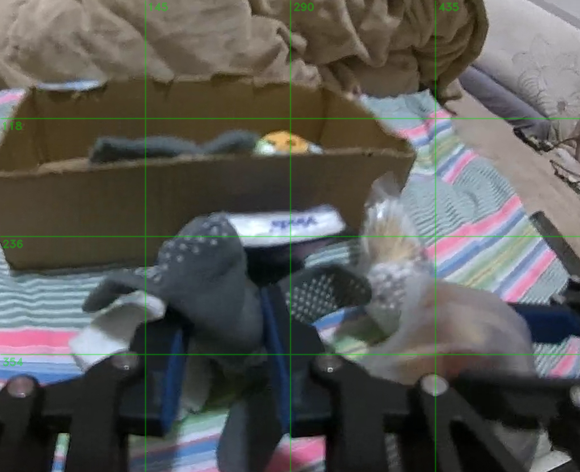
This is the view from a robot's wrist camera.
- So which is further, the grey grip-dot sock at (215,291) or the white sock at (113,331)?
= white sock
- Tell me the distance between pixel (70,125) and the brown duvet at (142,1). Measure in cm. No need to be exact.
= 20
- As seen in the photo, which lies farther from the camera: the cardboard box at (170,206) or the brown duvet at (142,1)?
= brown duvet
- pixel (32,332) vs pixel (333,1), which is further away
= pixel (333,1)
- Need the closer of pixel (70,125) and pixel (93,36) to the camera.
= pixel (70,125)
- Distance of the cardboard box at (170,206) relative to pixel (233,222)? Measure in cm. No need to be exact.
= 4
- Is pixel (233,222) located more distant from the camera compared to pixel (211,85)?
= No.
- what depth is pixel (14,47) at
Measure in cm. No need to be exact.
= 26
